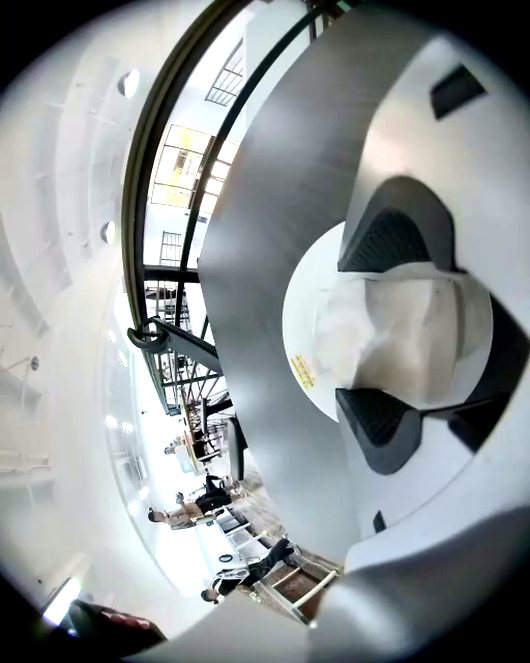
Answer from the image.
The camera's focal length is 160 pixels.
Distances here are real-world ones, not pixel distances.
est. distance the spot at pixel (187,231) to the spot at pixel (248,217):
40.9 cm
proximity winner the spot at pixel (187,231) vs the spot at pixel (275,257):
The spot at pixel (275,257)
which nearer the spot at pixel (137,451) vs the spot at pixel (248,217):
The spot at pixel (248,217)
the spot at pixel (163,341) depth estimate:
56.7 cm
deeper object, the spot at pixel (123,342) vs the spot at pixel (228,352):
The spot at pixel (123,342)
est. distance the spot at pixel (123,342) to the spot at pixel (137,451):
442.5 cm
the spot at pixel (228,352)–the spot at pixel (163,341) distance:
41.9 cm
